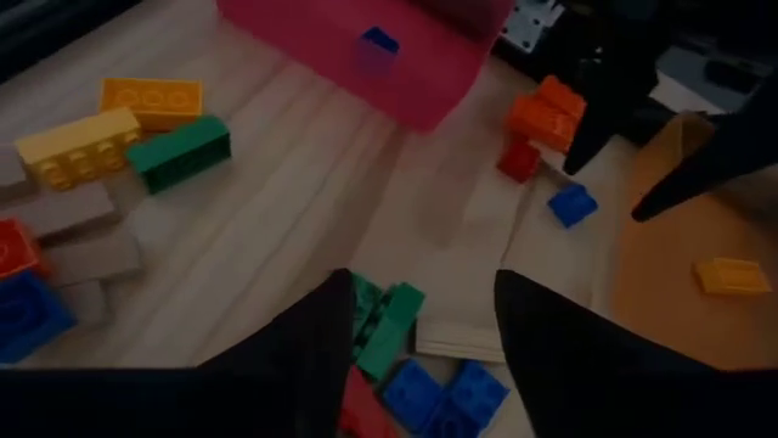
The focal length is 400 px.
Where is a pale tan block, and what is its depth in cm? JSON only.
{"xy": [82, 296], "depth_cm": 22.3}
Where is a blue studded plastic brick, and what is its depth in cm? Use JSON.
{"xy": [411, 393], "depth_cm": 25.0}
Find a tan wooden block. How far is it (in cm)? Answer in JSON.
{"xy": [103, 257], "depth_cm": 23.5}
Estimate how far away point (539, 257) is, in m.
0.356
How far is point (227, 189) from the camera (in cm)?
29.3
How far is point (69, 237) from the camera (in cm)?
24.3
